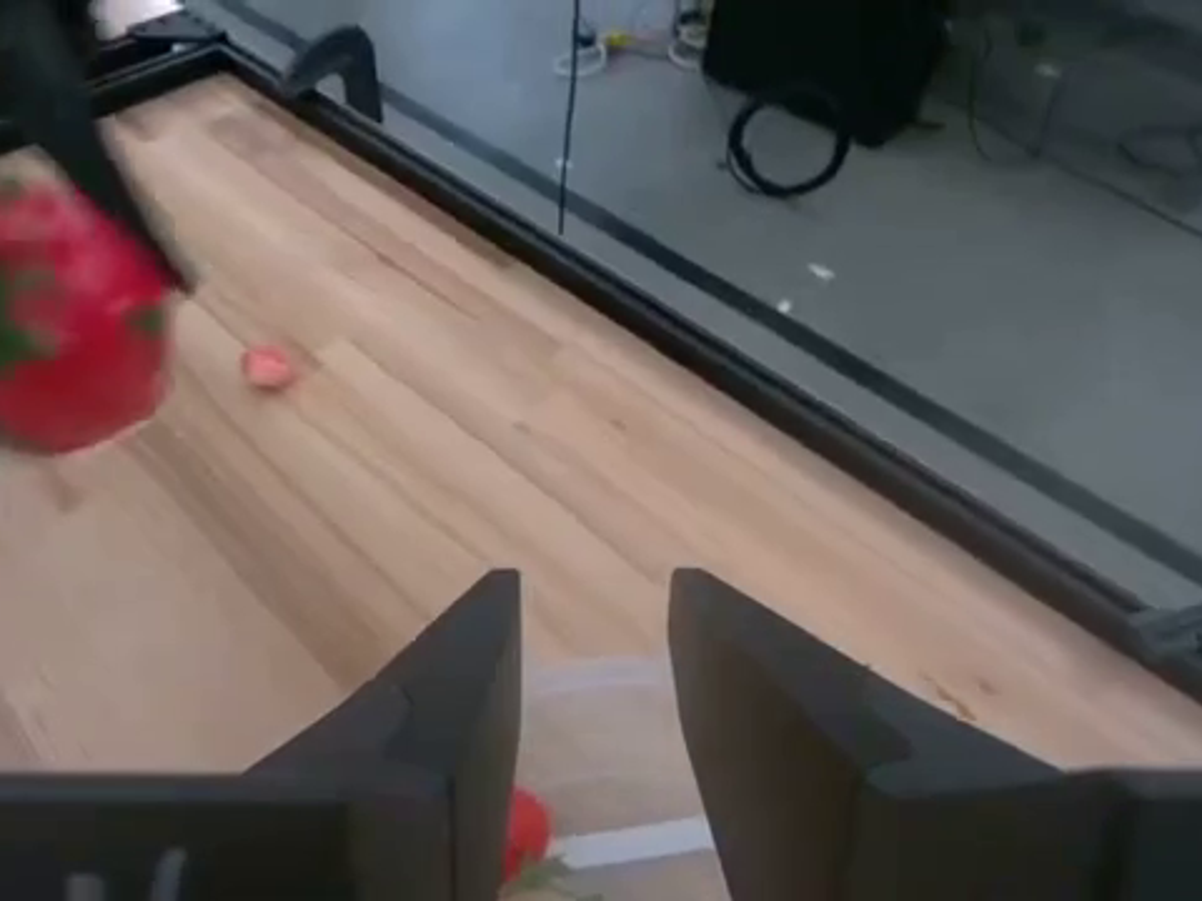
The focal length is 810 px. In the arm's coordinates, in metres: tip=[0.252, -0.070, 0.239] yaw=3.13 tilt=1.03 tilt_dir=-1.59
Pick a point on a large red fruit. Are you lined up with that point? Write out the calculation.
Large red fruit: at (21, 291)
Where the gripper would land if lowered straight down: below the image
Offset right in the image ≈ -0.100 m
Offset up in the image ≈ 0.056 m
Image right, in the arm's axes = (cos(yaw), sin(yaw)) = (cos(3.13), sin(3.13)) = (-1.000, 0.012)
Image up, in the arm's axes = (-sin(yaw), cos(yaw)) = (-0.012, -1.000)
Move = offset right × image right + offset up × image up = -0.100 × (-1.000, 0.012) + 0.056 × (-0.012, -1.000) = (0.099, -0.057) m
New position = tip + move = (0.252, -0.070) + (0.099, -0.057) = (0.351, -0.127) m
Distance to move = √(0.099² + (-0.057)²) = 0.114 m
Lined up (within 0.02 m)? 0.114 ≥ 0.02, so no
